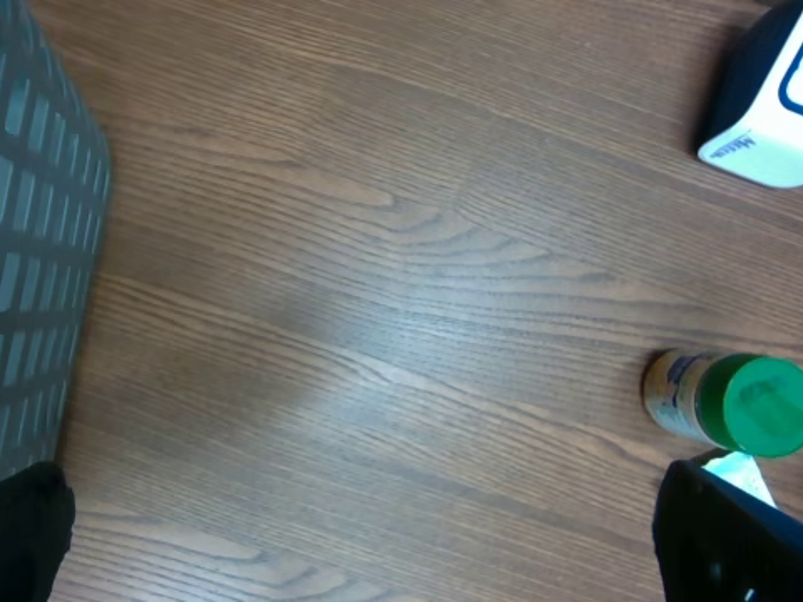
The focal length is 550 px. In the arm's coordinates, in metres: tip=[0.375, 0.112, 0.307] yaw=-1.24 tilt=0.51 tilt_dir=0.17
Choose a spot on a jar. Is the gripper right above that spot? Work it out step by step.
Jar: pixel (733, 400)
Where the gripper would land: (298, 368)
Error right in the picture ≈ 0.275 m
Error up in the picture ≈ -0.013 m
Picture right, in the arm's axes = (cos(yaw), sin(yaw)) = (cos(-1.24), sin(-1.24)) = (0.325, -0.946)
Picture up, in the arm's axes = (-sin(yaw), cos(yaw)) = (0.946, 0.325)
Move = error right · picture right + error up · picture up = 0.275 · (0.325, -0.946) + (-0.013) · (0.946, 0.325) = (0.077, -0.264) m
Goal = tip + move = (0.375, 0.112) + (0.077, -0.264) = (0.452, -0.152) m
Distance to move = √(0.077² + (-0.264)²) = 0.275 m
Lined up (within 0.02 m)? 0.275 ≥ 0.02, so no
